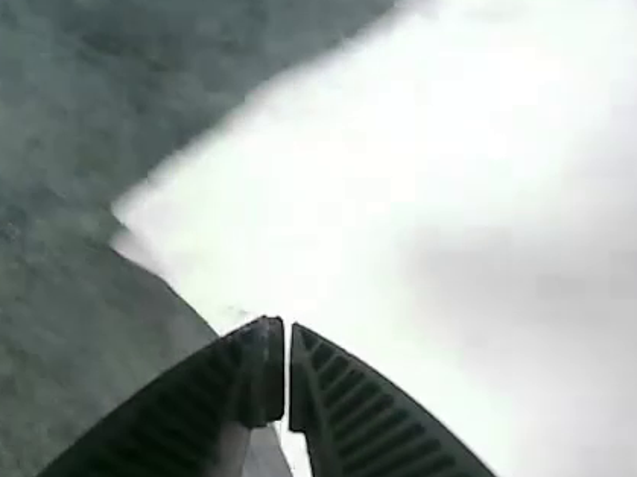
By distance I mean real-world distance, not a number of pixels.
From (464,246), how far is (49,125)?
4.79 inches

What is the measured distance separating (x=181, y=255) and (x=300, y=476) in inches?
3.48

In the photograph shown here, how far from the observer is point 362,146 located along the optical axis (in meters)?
0.189

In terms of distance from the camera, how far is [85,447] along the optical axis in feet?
0.311

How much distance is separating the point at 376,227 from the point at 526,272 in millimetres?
48

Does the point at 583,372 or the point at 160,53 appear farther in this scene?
the point at 583,372

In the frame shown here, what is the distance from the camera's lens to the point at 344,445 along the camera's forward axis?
9.9 cm

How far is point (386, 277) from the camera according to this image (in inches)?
8.07

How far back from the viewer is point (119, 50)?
7.10 inches

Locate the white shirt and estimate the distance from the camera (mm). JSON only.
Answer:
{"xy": [516, 255], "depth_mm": 202}

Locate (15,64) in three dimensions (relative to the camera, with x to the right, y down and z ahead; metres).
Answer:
(-0.080, -0.046, 0.182)

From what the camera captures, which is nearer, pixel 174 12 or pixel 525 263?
pixel 174 12

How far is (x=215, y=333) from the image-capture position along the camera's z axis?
214mm

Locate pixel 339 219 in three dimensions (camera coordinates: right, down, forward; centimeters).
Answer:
(0.6, -0.6, 19.8)

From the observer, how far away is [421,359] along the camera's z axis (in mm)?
216

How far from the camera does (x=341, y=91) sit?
0.602 ft

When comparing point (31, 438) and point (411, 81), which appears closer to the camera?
point (411, 81)

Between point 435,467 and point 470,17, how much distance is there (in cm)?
12.2
